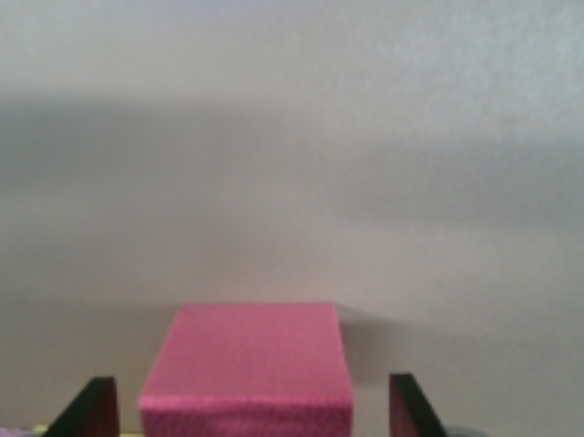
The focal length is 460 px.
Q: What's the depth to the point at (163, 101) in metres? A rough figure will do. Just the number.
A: 0.16
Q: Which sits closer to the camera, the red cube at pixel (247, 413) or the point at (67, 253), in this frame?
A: red cube at pixel (247, 413)
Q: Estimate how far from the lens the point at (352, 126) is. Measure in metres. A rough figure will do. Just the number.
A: 0.16
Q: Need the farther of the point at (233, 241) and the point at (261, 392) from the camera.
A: point at (233, 241)
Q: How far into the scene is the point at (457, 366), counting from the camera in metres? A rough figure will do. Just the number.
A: 0.19
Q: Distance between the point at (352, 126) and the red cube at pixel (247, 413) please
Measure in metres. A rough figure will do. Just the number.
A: 0.10
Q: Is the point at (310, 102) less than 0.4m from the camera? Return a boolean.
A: True
